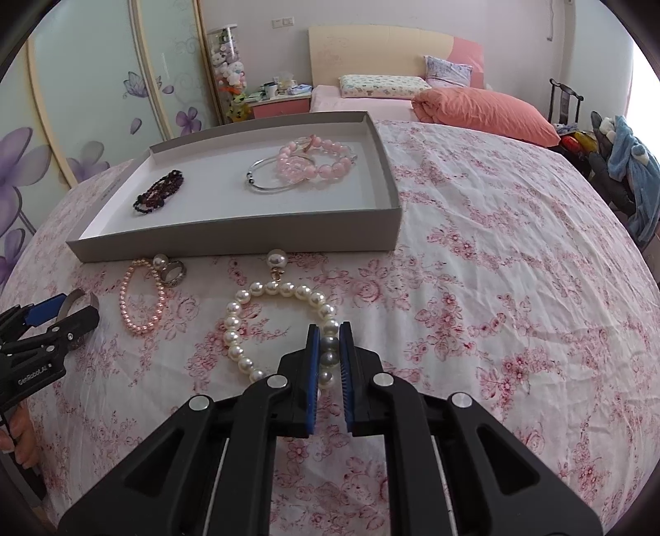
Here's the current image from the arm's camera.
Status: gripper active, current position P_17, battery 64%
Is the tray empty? No, there are bracelets in it.
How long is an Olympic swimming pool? An Olympic swimming pool is 50 metres long.
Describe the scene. A black gripper with blue-lined fingers reaches toward a string of pearly beads on a pink floral cloth, with a shallow grey-edged tray of bracelets behind it. Another gripper is at the left edge, near a small pink beaded loop. In the background is a bedroom with a pink bed, a chair piled with clothes and panels decorated with purple flowers.
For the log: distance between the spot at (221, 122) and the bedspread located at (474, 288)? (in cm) 247.0 centimeters
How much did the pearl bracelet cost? I can't tell its price from a photo.
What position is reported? P_17
